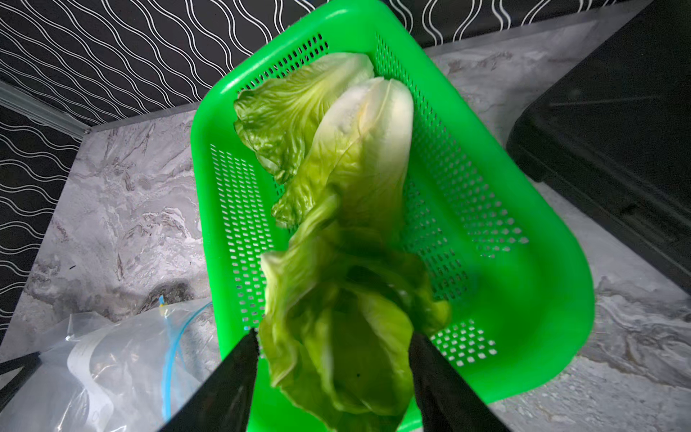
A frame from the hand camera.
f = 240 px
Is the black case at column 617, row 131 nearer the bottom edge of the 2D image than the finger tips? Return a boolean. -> false
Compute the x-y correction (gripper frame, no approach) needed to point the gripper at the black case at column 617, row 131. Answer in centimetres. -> right by 21.4 and up by 5.6
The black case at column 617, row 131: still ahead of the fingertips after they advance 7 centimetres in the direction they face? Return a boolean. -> true
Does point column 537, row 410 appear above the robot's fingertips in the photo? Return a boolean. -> false
